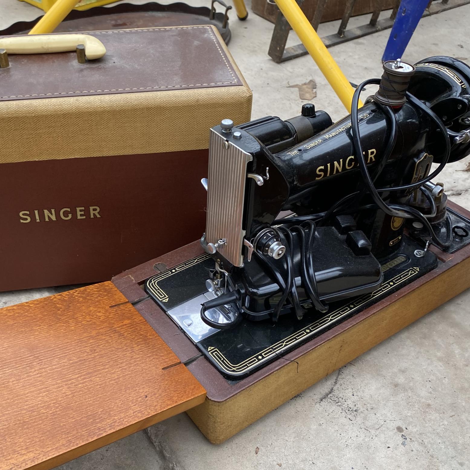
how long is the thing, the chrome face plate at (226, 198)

11.9 cm

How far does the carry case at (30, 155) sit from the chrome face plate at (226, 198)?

25.2 cm

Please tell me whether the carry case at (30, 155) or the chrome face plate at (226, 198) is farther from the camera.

The carry case

